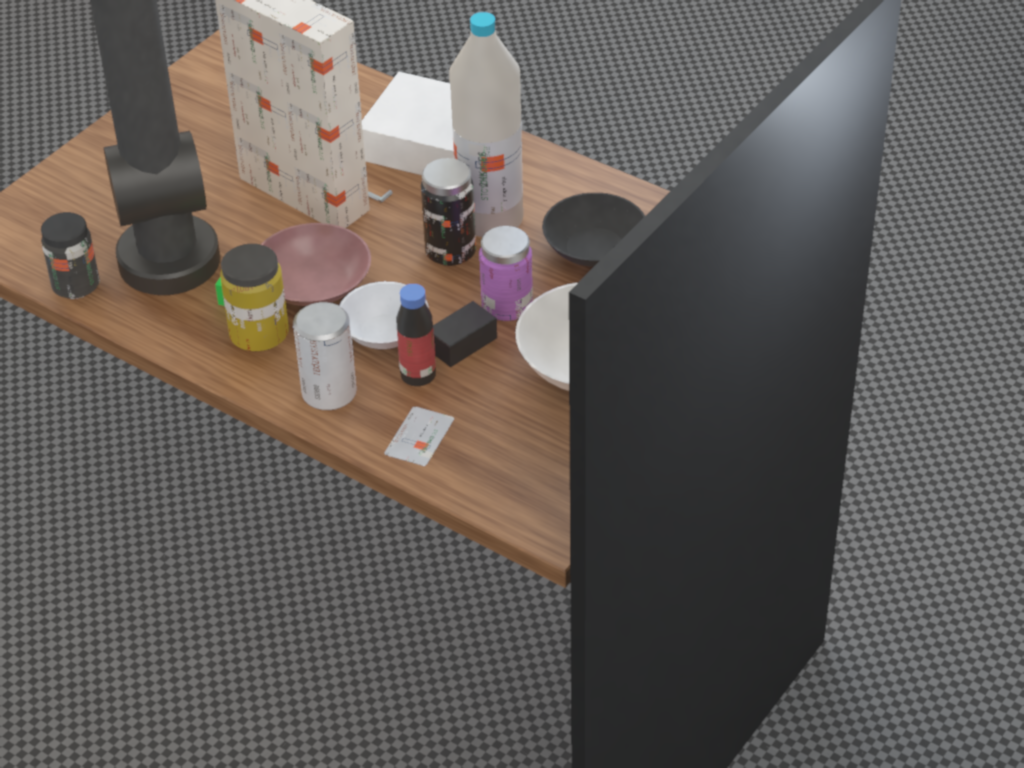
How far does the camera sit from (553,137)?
13.911ft

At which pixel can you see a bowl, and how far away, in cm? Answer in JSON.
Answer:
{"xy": [319, 262], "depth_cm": 283.7}

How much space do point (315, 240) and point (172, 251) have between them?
0.186 m

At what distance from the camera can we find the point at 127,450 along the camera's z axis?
3659 millimetres

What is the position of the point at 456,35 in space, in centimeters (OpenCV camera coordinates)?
(-11.3, -71.1, 449.0)

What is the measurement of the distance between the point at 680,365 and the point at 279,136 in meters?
0.721

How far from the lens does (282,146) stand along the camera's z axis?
2858mm

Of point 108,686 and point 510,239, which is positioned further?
point 108,686

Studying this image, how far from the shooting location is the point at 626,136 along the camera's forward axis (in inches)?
166.83

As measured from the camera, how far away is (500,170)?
2.798 metres

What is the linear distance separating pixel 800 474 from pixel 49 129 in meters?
1.982

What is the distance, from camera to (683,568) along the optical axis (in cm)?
267.7

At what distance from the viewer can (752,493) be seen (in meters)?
2.782

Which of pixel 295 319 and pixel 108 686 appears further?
pixel 108 686

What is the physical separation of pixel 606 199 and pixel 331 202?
0.358 metres

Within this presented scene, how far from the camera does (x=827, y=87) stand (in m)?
2.446

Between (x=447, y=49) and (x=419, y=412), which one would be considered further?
(x=447, y=49)

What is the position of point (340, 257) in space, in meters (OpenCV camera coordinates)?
(-0.221, -0.163, 2.835)

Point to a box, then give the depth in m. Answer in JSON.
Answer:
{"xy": [296, 105], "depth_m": 2.784}
